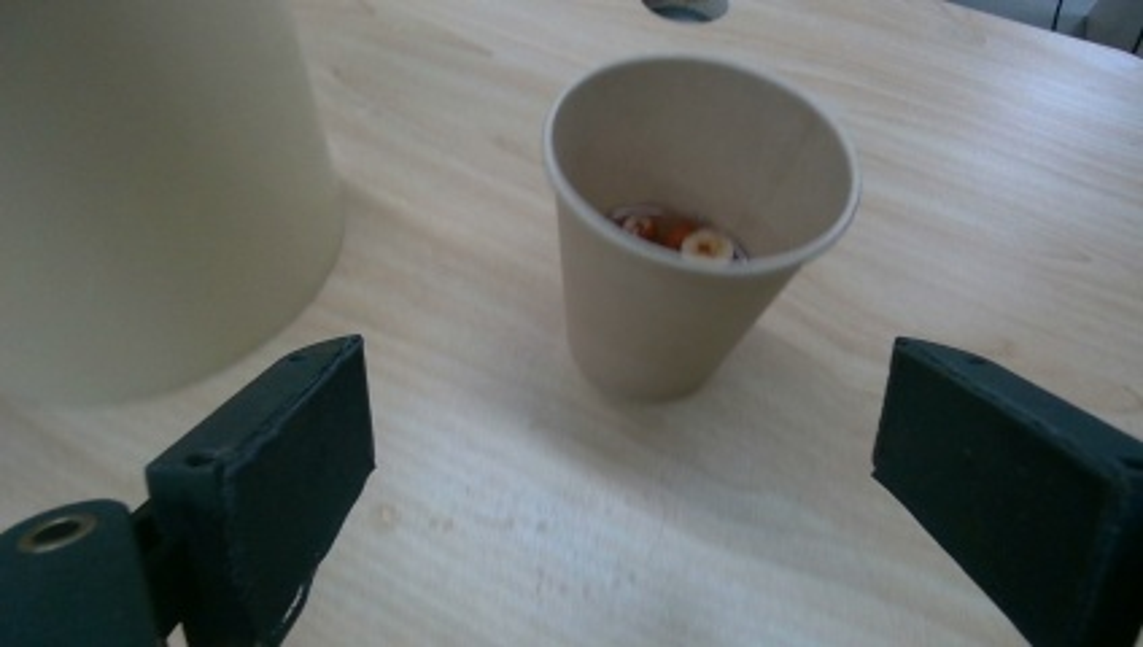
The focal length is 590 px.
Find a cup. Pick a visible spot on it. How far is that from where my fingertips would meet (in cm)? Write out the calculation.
Where the fingertips would meet: at (616, 357), depth: about 11.2 cm
Cup: at (683, 133), depth: about 17.7 cm
Forward = object depth - fingertip depth = 17.7 - 11.2 = 6.5 cm
Right of the fingertips: about 2.6 cm
Down from the fingertips: about -6.4 cm
Distance = sqrt(forward^2 + right^2 + down^2) = sqrt(6.5^2 + 2.6^2 + (-6.4)^2) = 9.5 cm
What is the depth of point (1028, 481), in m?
0.068
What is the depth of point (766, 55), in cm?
30.1
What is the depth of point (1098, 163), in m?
0.267
